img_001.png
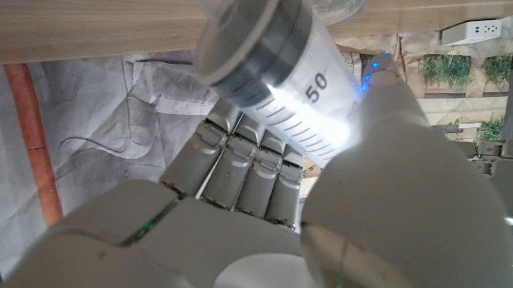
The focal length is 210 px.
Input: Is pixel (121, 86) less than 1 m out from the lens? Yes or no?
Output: Yes
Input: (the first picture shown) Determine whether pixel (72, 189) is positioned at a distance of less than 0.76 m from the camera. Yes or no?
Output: Yes
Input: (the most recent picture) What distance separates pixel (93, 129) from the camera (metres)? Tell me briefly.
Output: 0.515 m from the camera.
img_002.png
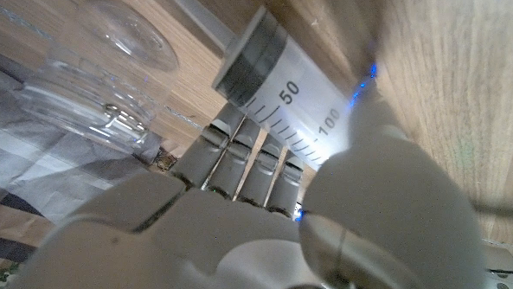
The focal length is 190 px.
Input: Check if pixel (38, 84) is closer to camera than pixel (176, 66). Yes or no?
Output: Yes
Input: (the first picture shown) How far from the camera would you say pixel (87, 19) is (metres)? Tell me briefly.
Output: Roughly 0.335 m from the viewpoint.
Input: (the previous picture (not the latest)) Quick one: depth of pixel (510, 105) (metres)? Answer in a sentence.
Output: I'd say 0.751 m.
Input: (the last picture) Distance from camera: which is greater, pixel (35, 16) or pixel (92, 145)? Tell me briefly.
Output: Probably pixel (92, 145).
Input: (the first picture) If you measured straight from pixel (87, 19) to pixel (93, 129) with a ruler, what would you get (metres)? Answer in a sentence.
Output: I get 0.264 m.
